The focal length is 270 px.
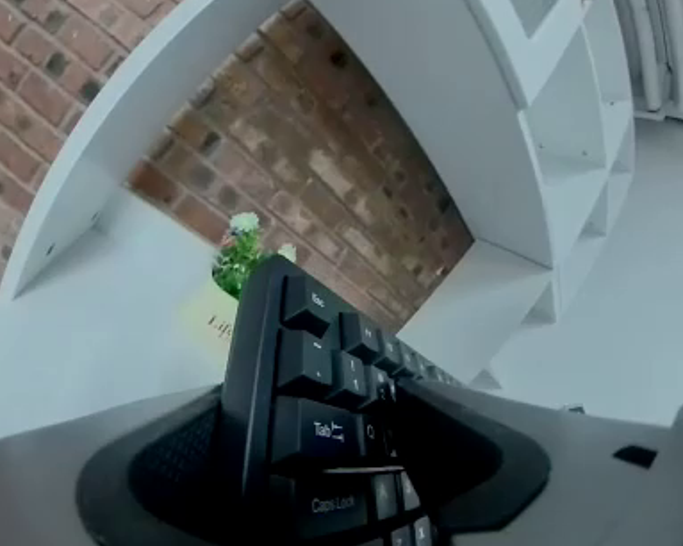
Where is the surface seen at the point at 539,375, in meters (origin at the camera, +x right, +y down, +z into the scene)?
(0.557, 0.295, 0.660)

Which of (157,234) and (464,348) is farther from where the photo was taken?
(464,348)

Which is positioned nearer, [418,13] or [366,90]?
[418,13]

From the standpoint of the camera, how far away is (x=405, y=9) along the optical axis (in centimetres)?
23.8

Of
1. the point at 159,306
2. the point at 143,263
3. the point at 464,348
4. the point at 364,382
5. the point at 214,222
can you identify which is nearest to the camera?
the point at 364,382

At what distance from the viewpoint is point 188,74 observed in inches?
8.10

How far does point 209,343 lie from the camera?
32.7 cm

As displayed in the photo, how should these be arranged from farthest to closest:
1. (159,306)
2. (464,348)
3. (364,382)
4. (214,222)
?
(464,348)
(214,222)
(159,306)
(364,382)

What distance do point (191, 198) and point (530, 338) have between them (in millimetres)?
933

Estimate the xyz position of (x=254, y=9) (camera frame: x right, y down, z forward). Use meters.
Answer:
(-0.088, -0.280, 0.199)

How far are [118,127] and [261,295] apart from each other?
0.19 meters

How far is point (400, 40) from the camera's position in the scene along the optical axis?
0.29 m

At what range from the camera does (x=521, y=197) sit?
16.37 inches

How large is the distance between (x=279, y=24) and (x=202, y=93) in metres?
0.19

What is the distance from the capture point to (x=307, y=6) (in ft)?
1.16

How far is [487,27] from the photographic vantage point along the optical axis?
0.20 meters

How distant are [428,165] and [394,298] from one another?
0.38 m

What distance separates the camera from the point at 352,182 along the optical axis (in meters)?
0.56

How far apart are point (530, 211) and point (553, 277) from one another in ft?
0.69

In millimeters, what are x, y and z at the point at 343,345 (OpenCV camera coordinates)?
(1, 31, 116)

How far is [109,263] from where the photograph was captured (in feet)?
0.93

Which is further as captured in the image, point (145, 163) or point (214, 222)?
point (214, 222)

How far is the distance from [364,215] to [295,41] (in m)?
0.39
